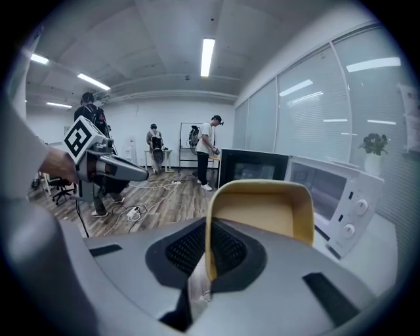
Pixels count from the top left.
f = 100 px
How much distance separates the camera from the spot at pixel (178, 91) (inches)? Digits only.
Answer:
107.1
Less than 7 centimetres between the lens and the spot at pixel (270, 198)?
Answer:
No.
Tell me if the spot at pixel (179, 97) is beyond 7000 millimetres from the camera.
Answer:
No.
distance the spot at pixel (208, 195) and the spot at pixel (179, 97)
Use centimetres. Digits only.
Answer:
344.8
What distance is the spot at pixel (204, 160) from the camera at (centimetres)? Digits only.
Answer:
214.4
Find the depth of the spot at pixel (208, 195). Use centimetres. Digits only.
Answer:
197.5
